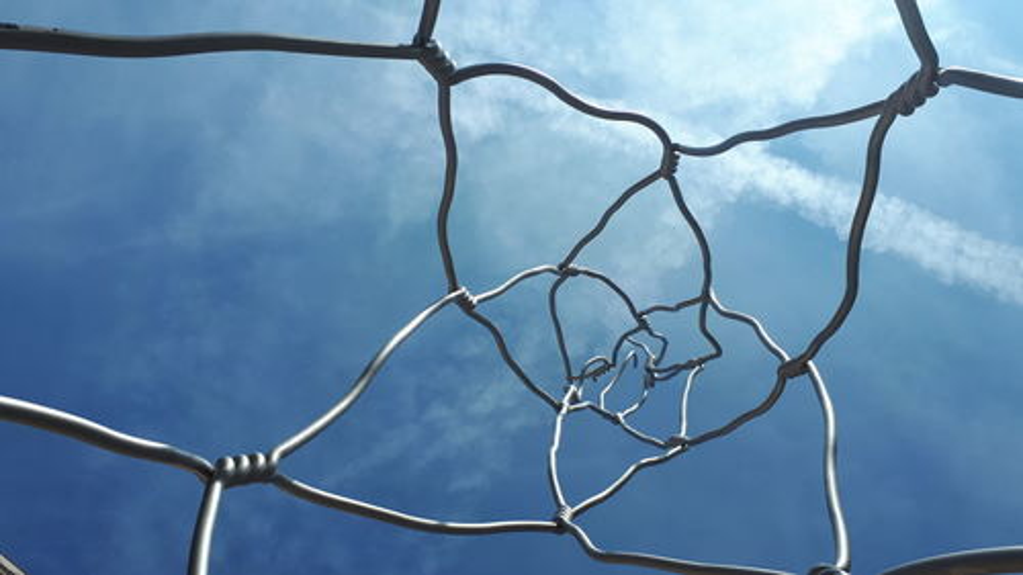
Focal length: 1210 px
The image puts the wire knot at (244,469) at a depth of 7.8ft.
